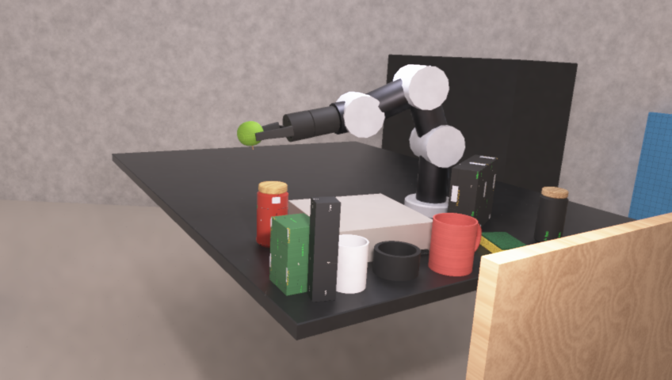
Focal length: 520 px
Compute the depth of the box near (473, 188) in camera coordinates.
122.0 cm

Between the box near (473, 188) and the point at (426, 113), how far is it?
24.7 cm

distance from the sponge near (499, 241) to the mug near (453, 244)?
19.7 cm

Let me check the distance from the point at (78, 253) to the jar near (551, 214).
232.9 cm

